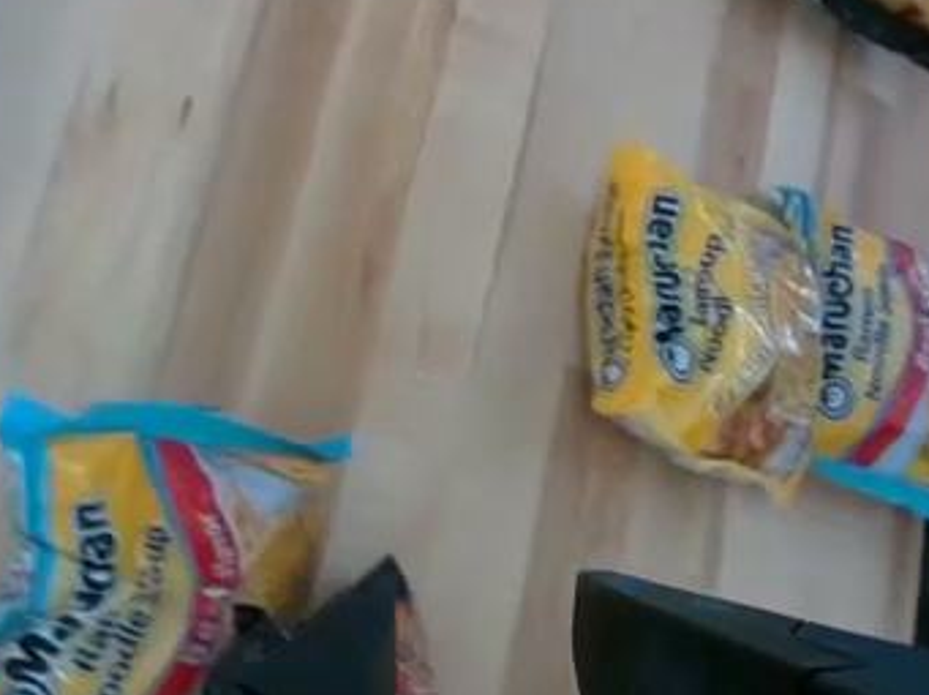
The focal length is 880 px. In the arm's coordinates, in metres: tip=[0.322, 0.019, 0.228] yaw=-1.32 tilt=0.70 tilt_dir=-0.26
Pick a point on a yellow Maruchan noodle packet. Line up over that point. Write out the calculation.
Yellow Maruchan noodle packet: pixel (894, 292)
Where the gripper would land: (221, 660)
Error right in the image ~ 0.314 m
Error up in the image ~ 0.175 m
Image right, in the arm's axes = (cos(yaw), sin(yaw)) = (cos(-1.32), sin(-1.32)) = (0.248, -0.969)
Image up, in the arm's axes = (-sin(yaw), cos(yaw)) = (0.969, 0.248)
Move = error right * image right + error up * image up = 0.314 * (0.248, -0.969) + 0.175 * (0.969, 0.248) = (0.247, -0.261) m
New position = tip + move = (0.322, 0.019) + (0.247, -0.261) = (0.569, -0.242) m
Length of the move = sqrt(0.247**2 + (-0.261)**2) = 0.359 m
Already lined up (within 0.02 m)? 0.359 >= 0.02, so no
